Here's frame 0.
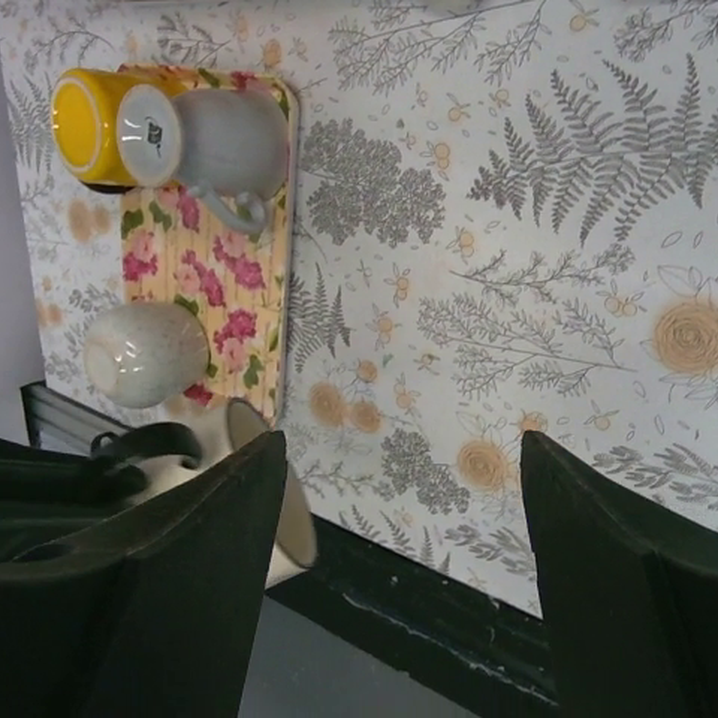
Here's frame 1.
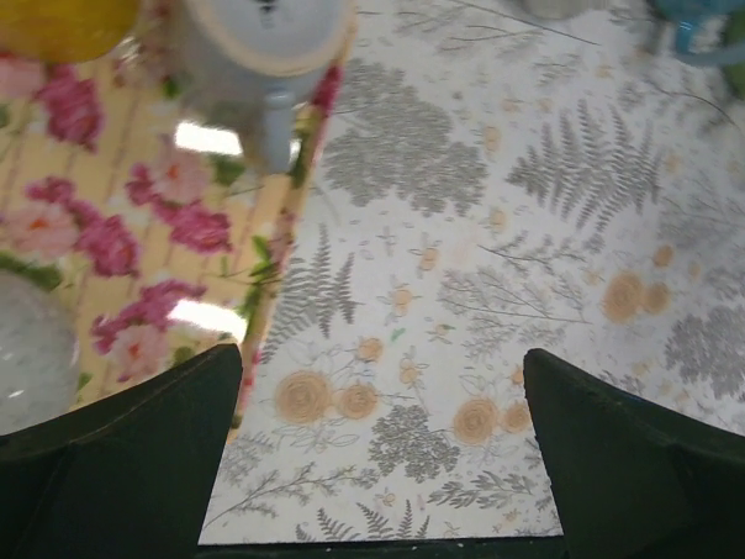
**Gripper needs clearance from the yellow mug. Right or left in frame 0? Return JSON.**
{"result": "right"}

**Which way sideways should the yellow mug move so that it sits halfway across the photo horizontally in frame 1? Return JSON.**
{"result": "right"}

